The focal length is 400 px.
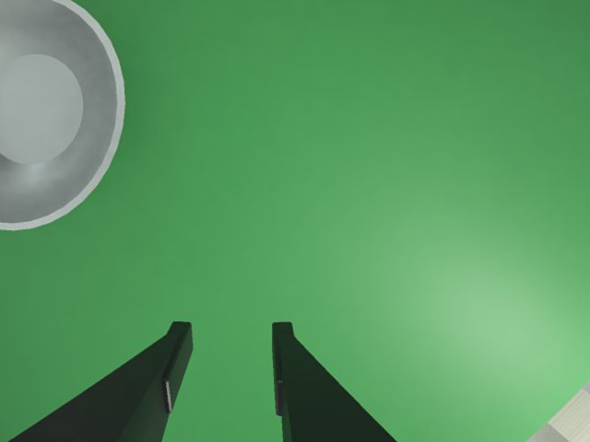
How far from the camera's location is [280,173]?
0.652 ft

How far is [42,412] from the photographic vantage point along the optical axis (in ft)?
0.623

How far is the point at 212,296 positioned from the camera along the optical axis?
0.205 meters

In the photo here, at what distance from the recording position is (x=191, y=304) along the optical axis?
7.95 inches

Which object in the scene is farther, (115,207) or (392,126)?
(392,126)

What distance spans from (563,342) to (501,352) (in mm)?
114

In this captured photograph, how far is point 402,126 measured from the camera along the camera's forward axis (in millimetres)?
214

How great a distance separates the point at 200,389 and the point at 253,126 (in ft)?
0.505

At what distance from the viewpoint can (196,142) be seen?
181 mm

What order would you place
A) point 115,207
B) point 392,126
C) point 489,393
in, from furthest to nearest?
point 489,393, point 392,126, point 115,207

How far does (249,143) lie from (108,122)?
6.8cm

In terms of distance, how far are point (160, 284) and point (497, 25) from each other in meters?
0.260

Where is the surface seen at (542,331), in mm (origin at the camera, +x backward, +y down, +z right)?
(-320, 104, 237)

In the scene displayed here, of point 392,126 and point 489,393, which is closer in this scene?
point 392,126

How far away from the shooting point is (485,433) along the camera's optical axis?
0.340m

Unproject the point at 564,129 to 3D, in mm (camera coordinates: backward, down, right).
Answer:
(-262, -71, 215)

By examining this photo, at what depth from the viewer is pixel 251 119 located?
0.187m

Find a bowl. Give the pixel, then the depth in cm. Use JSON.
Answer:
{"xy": [17, 110], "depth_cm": 14.5}
